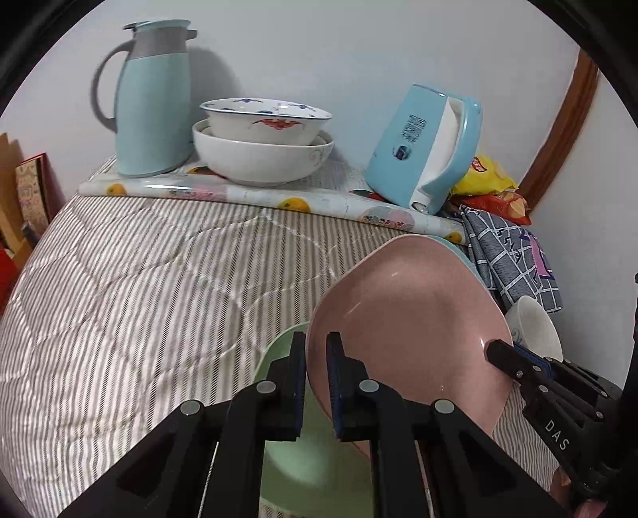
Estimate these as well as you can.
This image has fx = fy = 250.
Pick the farther one: the pink square plate at pixel (407, 319) or the pale blue thermos jug at pixel (154, 104).
A: the pale blue thermos jug
B: the pink square plate
A
Pick the farther one: the green plate at pixel (291, 462) or the surface at (305, 206).
A: the green plate at pixel (291, 462)
B: the surface at (305, 206)
B
Pick the farther one: the surface at (277, 94) or the surface at (280, 483).
A: the surface at (280, 483)
B: the surface at (277, 94)
B
Pick the farther one: the surface at (371, 72) or the surface at (312, 447).
A: the surface at (371, 72)
B: the surface at (312, 447)
A
What depth would a depth sensor at the camera report for the surface at (505, 312)?
A: 134.3 cm
B: 28.1 cm
C: 79.7 cm
D: 47.3 cm
B
